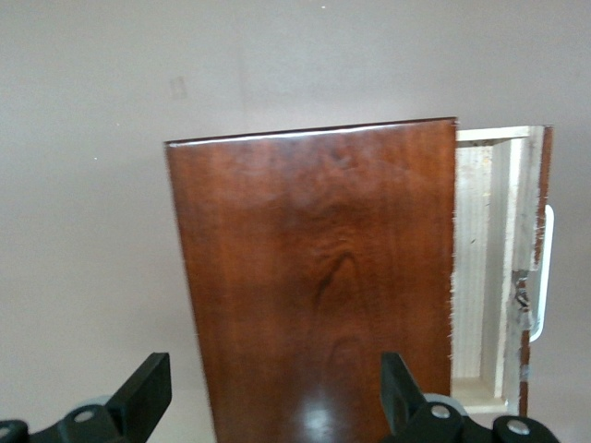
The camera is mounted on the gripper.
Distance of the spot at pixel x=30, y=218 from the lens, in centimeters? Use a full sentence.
Looking through the camera, the spot at pixel x=30, y=218 is about 57.4cm away.

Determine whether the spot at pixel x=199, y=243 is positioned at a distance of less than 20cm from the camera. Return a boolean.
false

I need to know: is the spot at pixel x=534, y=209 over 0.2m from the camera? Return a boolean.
true

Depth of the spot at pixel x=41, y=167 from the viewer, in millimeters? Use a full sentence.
Along the camera's viewing axis, the spot at pixel x=41, y=167 is 552mm out.

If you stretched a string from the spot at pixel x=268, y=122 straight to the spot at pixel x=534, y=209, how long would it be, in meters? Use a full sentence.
Measured point to point, the spot at pixel x=268, y=122 and the spot at pixel x=534, y=209 are 0.346m apart.

